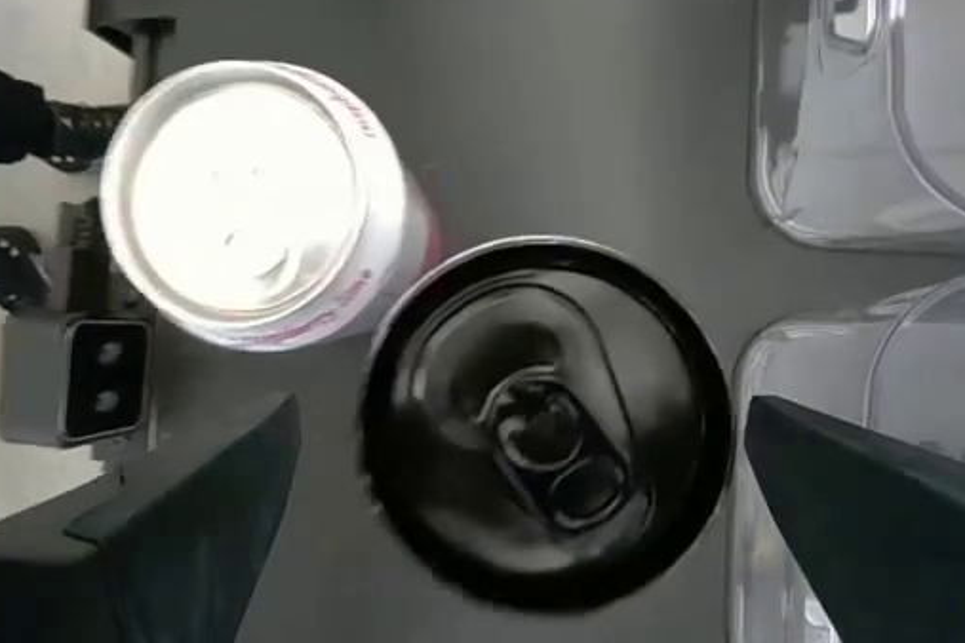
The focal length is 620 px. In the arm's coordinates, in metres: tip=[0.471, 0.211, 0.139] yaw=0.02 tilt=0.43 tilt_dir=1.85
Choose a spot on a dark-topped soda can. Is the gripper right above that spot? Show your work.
Dark-topped soda can: pixel (543, 425)
Going straight down, the gripper lands at: (523, 407)
Offset right in the image ≈ 0.003 m
Offset up in the image ≈ -0.002 m
Image right, in the arm's axes = (cos(yaw), sin(yaw)) = (cos(0.02), sin(0.02)) = (1.000, 0.020)
Image up, in the arm's axes = (-sin(yaw), cos(yaw)) = (-0.020, 1.000)
Move = offset right · image right + offset up · image up = 0.003 · (1.000, 0.020) + (-0.002) · (-0.020, 1.000) = (0.003, -0.002) m
Goal = tip + move = (0.471, 0.211) + (0.003, -0.002) = (0.474, 0.209) m
Distance to move = √(0.003² + (-0.002)²) = 0.004 m
Lined up (within 0.02 m)? 0.004 < 0.02, so yes
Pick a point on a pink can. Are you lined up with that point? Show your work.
Pink can: pixel (242, 200)
Going straight down, the gripper lands at: (523, 407)
Offset right in the image ≈ -0.062 m
Offset up in the image ≈ 0.042 m
Image right, in the arm's axes = (cos(yaw), sin(yaw)) = (cos(0.02), sin(0.02)) = (1.000, 0.020)
Image up, in the arm's axes = (-sin(yaw), cos(yaw)) = (-0.020, 1.000)
Move = offset right · image right + offset up · image up = -0.062 · (1.000, 0.020) + 0.042 · (-0.020, 1.000) = (-0.063, 0.041) m
Goal = tip + move = (0.471, 0.211) + (-0.063, 0.041) = (0.408, 0.252) m
Distance to move = √((-0.063)² + 0.041²) = 0.075 m
Lined up (within 0.02 m)? 0.075 ≥ 0.02, so no
